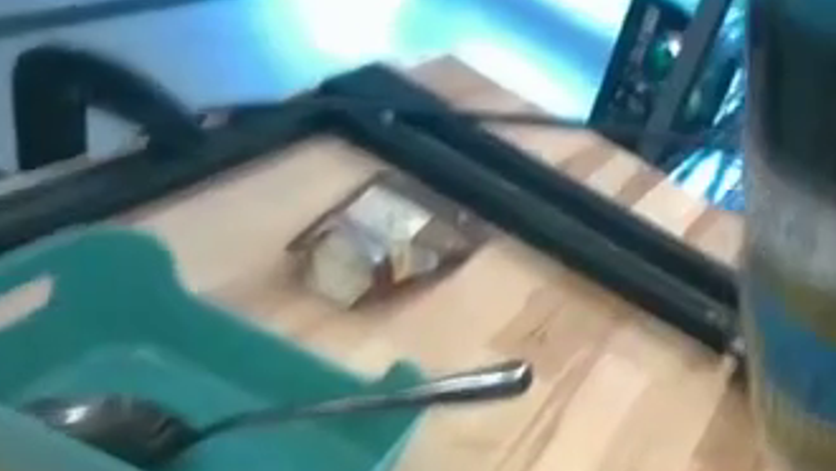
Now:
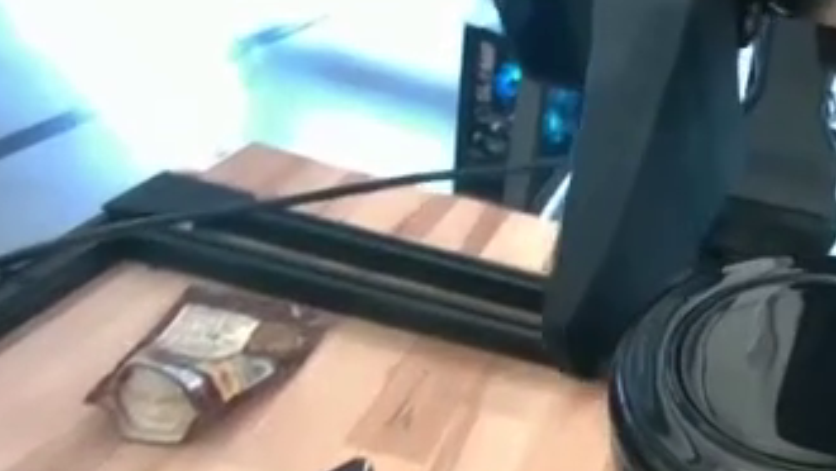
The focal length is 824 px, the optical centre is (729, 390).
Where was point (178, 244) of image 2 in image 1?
[377, 130]
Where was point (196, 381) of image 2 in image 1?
[379, 255]
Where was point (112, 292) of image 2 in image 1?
[315, 158]
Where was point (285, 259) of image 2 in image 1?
[464, 168]
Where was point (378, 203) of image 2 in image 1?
[549, 138]
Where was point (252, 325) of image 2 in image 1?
[425, 219]
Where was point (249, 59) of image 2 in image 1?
out of view
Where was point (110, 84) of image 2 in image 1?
out of view
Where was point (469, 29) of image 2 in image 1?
out of view
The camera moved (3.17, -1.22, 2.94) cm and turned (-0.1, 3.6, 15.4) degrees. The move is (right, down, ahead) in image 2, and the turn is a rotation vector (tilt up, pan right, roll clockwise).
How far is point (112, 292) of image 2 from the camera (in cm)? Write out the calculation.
Match in image 1: (315, 158)
Lens distortion: too large to triangulate
Depth ≈ 46.5 cm
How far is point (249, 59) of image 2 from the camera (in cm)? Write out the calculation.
Match in image 1: out of view, so can't triangulate
Depth ≈ 280.7 cm
